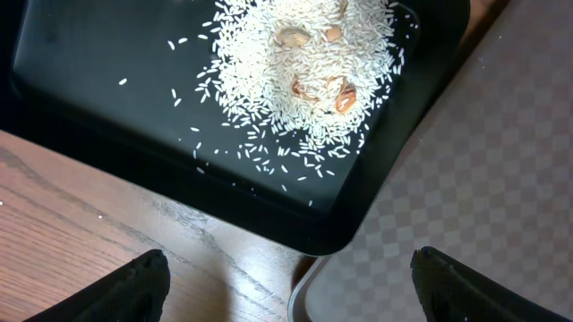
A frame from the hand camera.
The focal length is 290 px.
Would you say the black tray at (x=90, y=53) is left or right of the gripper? left
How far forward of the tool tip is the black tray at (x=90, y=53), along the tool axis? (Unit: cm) around 13.8 cm
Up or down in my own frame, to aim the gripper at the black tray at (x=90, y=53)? up
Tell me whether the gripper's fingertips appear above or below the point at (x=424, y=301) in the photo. above
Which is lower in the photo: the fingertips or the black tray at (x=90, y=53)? the fingertips
